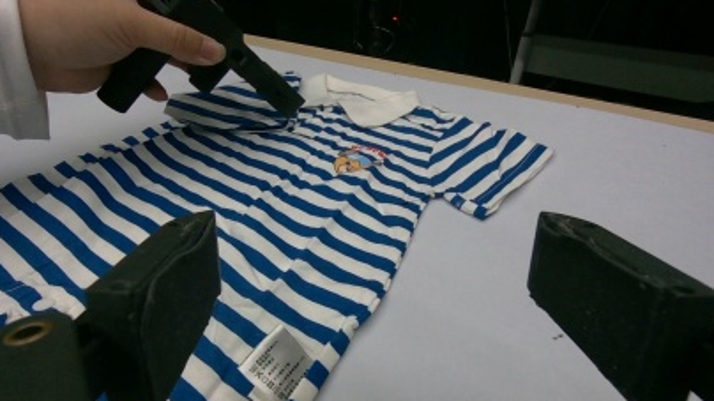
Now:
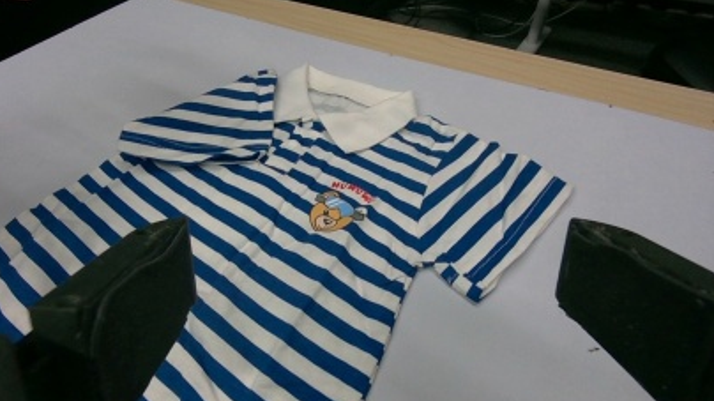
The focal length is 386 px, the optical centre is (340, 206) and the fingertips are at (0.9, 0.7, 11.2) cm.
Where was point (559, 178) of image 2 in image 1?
[541, 144]
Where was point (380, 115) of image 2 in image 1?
[390, 104]
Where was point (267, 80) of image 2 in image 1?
[293, 78]
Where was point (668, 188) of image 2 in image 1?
[631, 154]
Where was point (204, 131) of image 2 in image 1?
[239, 108]
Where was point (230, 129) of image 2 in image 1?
[261, 109]
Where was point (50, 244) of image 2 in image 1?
[100, 174]
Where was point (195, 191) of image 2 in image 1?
[229, 148]
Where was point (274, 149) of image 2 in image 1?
[300, 123]
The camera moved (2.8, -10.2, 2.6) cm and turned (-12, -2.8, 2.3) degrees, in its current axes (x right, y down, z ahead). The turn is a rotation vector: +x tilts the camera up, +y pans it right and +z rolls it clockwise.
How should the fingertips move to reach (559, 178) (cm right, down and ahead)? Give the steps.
Match in image 1: (541, 144)
Lens distortion: small
Without the rotation = (541, 144) rotated by (12, 2.8, -2.3) degrees = (575, 44)
Disparity in y = 44 - 178 = -134 px
Pixels from centre = 44 - 206 = -162 px
Depth = (focal length * move down - pixels from centre * move ahead) / disparity = (386 * (-10.2) - (-162) * 2.6) / (-134) = (-3937.2 - (-421.2)) / (-134) = -3516 / (-134) = 26.2 cm
Right of the camera ~ 15.0 cm
Down from the camera ~ -1.9 cm
Offset = (right, down, depth) - fingertips = (15.0, -1.9, 26.2) - (0.9, 0.7, 11.2) = (14.1, -2.6, 15.0) cm
Between the fingers? no
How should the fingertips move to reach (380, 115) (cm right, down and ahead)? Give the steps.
Match in image 1: (390, 104)
Lens distortion: small
Without the rotation = (390, 104) rotated by (12, 2.8, -2.3) degrees = (408, 7)
Disparity in y = 7 - 115 = -108 px
Pixels from centre = 7 - 206 = -199 px
Depth = (focal length * move down - pixels from centre * move ahead) / disparity = (386 * (-10.2) - (-199) * 2.6) / (-108) = (-3937.2 - (-517.4)) / (-108) = -3419.8 / (-108) = 31.7 cm
Right of the camera = (x - centre x) * depth / focal length = (380 - 340) * 31.7 / 386 = 3.3 cm
Down from the camera = (y - centre y) * depth / focal length = (115 - 206) * 31.7 / 386 = -7.5 cm
Offset = (right, down, depth) - fingertips = (3.3, -7.5, 31.7) - (0.9, 0.7, 11.2) = (2.4, -8.2, 20.5) cm
Between the fingers? no
